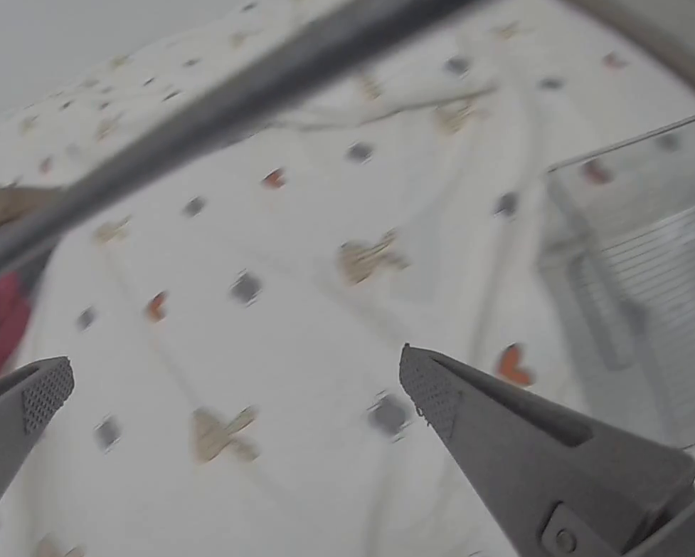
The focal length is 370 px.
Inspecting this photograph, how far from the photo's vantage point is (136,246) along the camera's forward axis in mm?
545

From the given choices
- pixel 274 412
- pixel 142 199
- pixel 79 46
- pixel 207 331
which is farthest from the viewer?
pixel 79 46

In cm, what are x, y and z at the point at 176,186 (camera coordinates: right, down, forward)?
(-30.4, -15.8, 59.7)

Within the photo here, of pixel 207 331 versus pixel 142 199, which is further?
pixel 142 199

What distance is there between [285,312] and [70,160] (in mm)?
714

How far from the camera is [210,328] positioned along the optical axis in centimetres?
45.6

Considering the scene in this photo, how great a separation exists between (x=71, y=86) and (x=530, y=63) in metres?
1.244

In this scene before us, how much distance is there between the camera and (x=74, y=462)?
38.9cm

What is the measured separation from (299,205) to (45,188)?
628 mm

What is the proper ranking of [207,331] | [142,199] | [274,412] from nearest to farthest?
[274,412], [207,331], [142,199]

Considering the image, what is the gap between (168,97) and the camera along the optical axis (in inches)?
23.51

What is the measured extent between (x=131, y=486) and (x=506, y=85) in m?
0.760

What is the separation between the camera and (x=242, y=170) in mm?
579

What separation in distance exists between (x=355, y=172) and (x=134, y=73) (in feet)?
2.396

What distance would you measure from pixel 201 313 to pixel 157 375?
0.324 feet

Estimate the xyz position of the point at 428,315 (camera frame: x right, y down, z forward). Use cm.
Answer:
(8.7, 4.0, 41.6)

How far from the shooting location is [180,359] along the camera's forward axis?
441 mm

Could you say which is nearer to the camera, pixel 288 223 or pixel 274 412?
pixel 274 412

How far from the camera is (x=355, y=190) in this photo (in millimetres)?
514

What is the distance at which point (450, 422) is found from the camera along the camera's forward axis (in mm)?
94

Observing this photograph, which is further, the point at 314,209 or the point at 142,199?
the point at 142,199

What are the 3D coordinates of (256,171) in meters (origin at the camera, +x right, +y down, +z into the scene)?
(-0.145, -0.172, 0.571)

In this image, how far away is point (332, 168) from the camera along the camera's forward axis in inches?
21.25
